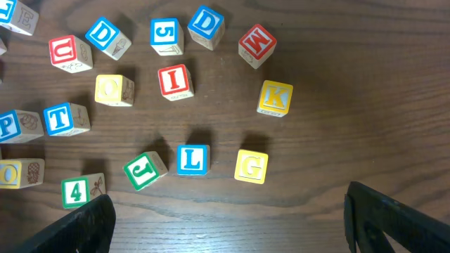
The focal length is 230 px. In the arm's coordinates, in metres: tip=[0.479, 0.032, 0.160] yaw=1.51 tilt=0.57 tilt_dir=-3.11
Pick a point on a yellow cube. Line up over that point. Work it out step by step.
Yellow cube: at (250, 171)
Spot straight below the gripper: (231, 176)
Gap right in the image ≈ 0.019 m
Gap up in the image ≈ 0.007 m
Image right, in the arm's axes = (cos(yaw), sin(yaw)) = (cos(1.51), sin(1.51)) = (0.061, 0.998)
Image up, in the arm's axes = (-sin(yaw), cos(yaw)) = (-0.998, 0.061)
Move = gap right × image right + gap up × image up = 0.019 × (0.061, 0.998) + 0.007 × (-0.998, 0.061) = (-0.006, 0.019) m
New position = tip + move = (0.479, 0.032) + (-0.006, 0.019) = (0.473, 0.051) m
Distance to move = √((-0.006)² + 0.019²) = 0.01992 m
Lined up to begin with (within 0.02 m)? 0.01992 < 0.02, so yes
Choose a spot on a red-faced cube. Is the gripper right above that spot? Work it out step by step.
Red-faced cube: at (71, 55)
Spot straight below the gripper: (231, 176)
Gap right in the image ≈ -0.177 m
Gap up in the image ≈ 0.131 m
Image right, in the arm's axes = (cos(yaw), sin(yaw)) = (cos(1.51), sin(1.51)) = (0.061, 0.998)
Image up, in the arm's axes = (-sin(yaw), cos(yaw)) = (-0.998, 0.061)
Move = gap right × image right + gap up × image up = -0.177 × (0.061, 0.998) + 0.131 × (-0.998, 0.061) = (-0.142, -0.169) m
New position = tip + move = (0.479, 0.032) + (-0.142, -0.169) = (0.337, -0.137) m
Distance to move = √((-0.142)² + (-0.169)²) = 0.221 m
Lined up (within 0.02 m)? 0.221 ≥ 0.02, so no
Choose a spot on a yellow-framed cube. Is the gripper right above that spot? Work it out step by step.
Yellow-framed cube: at (114, 87)
Spot straight below the gripper: (231, 176)
Gap right in the image ≈ -0.125 m
Gap up in the image ≈ 0.095 m
Image right, in the arm's axes = (cos(yaw), sin(yaw)) = (cos(1.51), sin(1.51)) = (0.061, 0.998)
Image up, in the arm's axes = (-sin(yaw), cos(yaw)) = (-0.998, 0.061)
Move = gap right × image right + gap up × image up = -0.125 × (0.061, 0.998) + 0.095 × (-0.998, 0.061) = (-0.102, -0.119) m
New position = tip + move = (0.479, 0.032) + (-0.102, -0.119) = (0.377, -0.087) m
Distance to move = √((-0.102)² + (-0.119)²) = 0.157 m
Lined up (within 0.02 m)? 0.157 ≥ 0.02, so no
